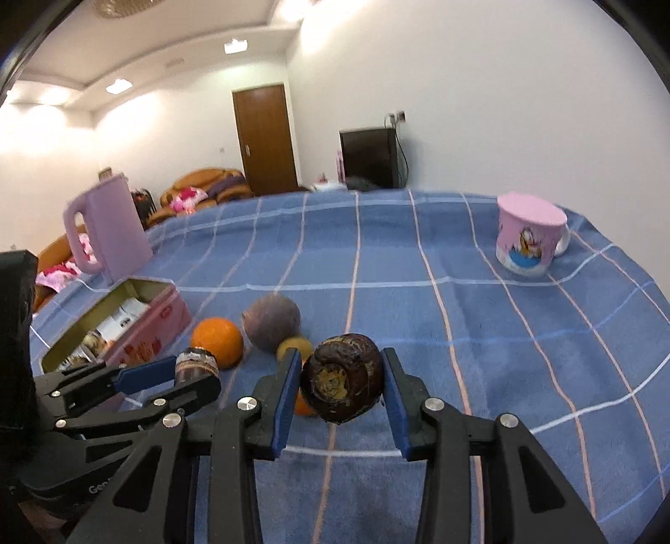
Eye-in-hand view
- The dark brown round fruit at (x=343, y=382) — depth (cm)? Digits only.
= 10.0
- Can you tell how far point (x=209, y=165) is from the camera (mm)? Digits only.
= 3485
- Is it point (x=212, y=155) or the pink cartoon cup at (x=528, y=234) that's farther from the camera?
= point (x=212, y=155)
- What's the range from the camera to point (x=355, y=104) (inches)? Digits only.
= 70.8
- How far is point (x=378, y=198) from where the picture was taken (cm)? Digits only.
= 38.8
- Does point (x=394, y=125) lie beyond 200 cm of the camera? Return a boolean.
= false
